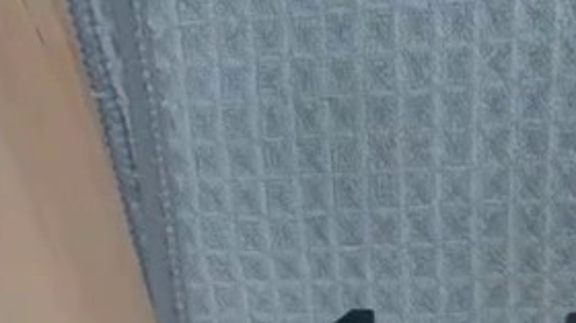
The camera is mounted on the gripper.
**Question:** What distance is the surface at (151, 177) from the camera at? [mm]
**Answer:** 148 millimetres

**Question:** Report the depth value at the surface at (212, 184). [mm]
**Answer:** 145 millimetres

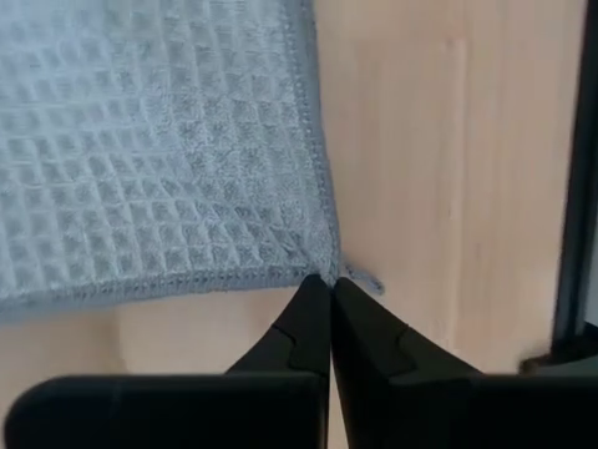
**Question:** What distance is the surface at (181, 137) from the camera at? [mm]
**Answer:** 106 millimetres

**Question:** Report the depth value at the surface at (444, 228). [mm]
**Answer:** 170 millimetres

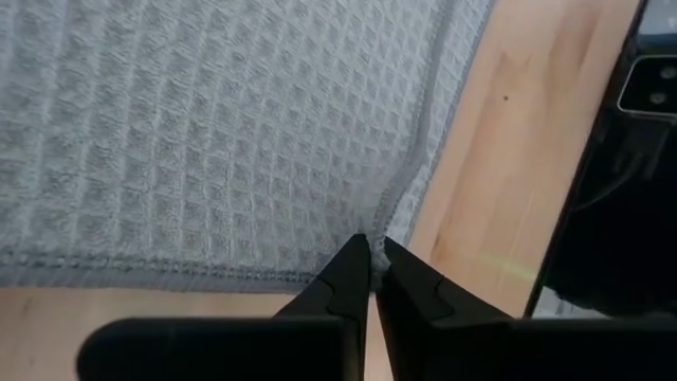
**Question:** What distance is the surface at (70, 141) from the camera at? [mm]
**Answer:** 75 millimetres

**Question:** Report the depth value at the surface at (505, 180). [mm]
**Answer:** 203 millimetres

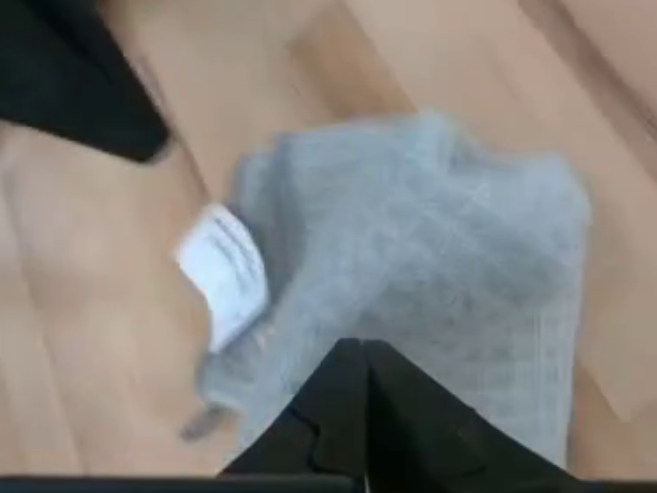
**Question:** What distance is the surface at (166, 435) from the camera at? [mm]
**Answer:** 253 millimetres

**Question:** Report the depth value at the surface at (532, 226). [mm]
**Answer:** 168 millimetres

